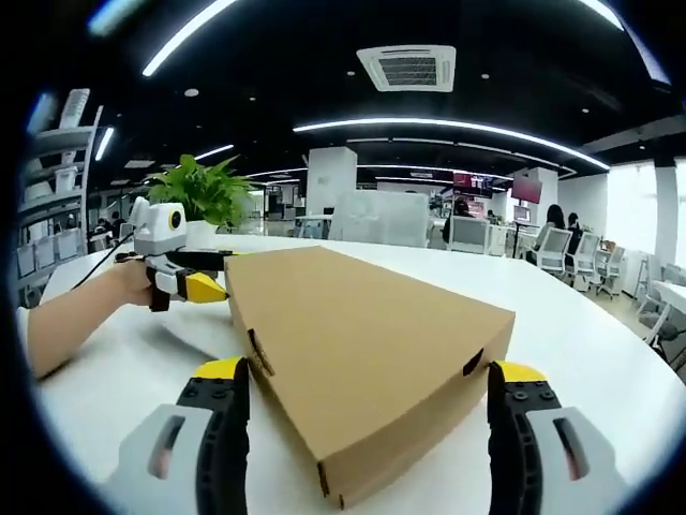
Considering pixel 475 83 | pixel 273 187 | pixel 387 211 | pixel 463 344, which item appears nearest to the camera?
pixel 463 344

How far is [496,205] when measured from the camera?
511.2 cm

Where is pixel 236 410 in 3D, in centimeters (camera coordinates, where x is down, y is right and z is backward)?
(6.0, -5.0, -6.6)

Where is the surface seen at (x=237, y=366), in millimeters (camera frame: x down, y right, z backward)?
(54, -63, -95)

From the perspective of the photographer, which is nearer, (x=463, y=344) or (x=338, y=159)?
(x=463, y=344)

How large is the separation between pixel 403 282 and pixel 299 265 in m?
0.108

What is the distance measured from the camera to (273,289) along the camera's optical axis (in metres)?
0.161

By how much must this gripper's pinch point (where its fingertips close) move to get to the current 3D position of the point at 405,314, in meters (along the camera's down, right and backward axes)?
(-0.023, 0.016, -0.004)

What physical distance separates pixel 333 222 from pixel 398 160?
4.977 metres

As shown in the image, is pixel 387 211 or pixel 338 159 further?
pixel 338 159

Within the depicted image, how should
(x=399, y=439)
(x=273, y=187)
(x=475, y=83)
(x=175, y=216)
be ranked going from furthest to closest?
(x=273, y=187)
(x=475, y=83)
(x=175, y=216)
(x=399, y=439)

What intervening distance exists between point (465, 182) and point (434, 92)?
4.551 ft

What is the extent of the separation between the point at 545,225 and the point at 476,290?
8.283ft

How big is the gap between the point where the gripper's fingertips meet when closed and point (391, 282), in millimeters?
71

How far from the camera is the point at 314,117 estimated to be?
129.99 inches

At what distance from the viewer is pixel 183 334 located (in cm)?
22.8

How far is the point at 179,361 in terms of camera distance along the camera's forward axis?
17.7cm

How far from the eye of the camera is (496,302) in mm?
379

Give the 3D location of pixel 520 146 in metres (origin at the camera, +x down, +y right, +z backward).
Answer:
(-2.511, 3.509, -3.519)

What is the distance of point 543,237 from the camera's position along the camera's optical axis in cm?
196.4

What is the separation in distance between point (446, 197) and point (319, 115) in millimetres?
3616

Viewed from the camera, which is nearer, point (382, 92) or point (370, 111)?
point (382, 92)

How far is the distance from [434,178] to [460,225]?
3357 mm

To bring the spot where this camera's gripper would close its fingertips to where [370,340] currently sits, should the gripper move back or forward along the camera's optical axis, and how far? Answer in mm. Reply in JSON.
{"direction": "back", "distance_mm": 22}

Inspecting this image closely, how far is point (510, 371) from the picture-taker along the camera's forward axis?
0.271ft

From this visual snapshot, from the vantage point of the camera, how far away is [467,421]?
0.138 m

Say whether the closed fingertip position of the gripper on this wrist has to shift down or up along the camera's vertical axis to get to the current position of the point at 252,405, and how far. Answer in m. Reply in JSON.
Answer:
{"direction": "down", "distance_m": 0.069}
